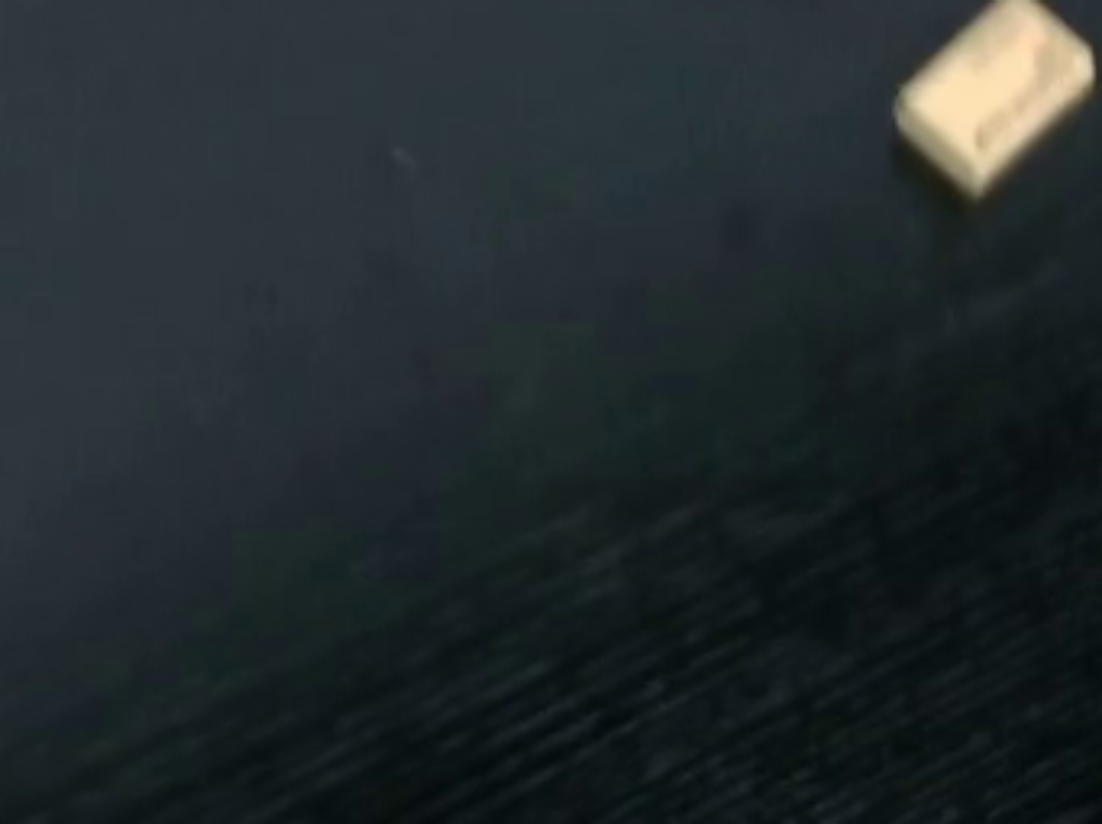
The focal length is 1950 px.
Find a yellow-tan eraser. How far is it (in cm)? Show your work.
Position in the image: (1016, 72)
Edge pixels: (926, 157), (1066, 23)
Span in pixels = √((1066 − 926)² + (157 − 23)²) = 194 px
Actual span ≈ 4.0 cm
Distance from the camera = focal length × actual span ÷ span in pixels = 1950 × 4.0 ÷ 194 = 40.2 cm
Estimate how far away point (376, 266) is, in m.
0.394
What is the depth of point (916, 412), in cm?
38.2
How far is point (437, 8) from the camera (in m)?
0.410
